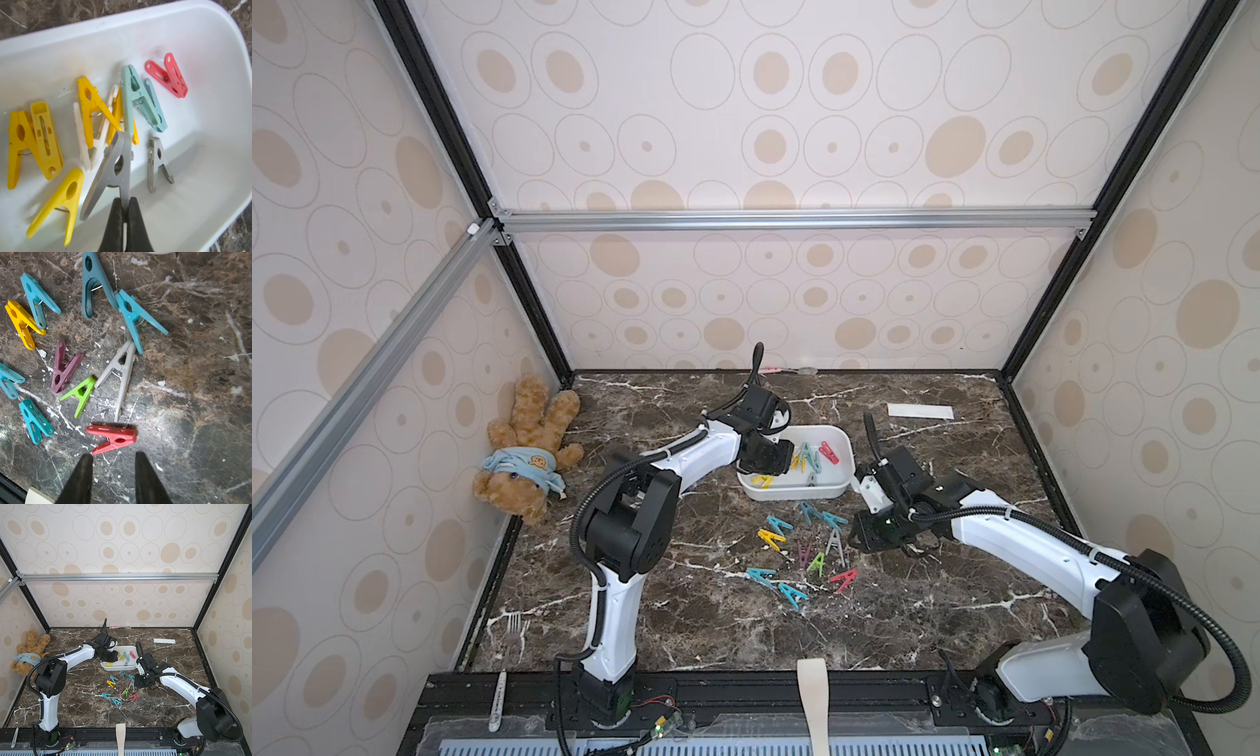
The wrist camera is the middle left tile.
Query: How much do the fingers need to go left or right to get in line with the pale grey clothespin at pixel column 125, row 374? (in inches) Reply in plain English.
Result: Laterally, the pale grey clothespin at pixel column 125, row 374 lies away from the gripper tips by 0.4 inches right.
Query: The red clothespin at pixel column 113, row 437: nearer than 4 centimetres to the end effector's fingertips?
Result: Nope
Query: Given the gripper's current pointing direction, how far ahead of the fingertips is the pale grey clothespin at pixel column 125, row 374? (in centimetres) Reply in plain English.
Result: The along-axis distance from the fingertips to the pale grey clothespin at pixel column 125, row 374 works out to 7.2 centimetres.
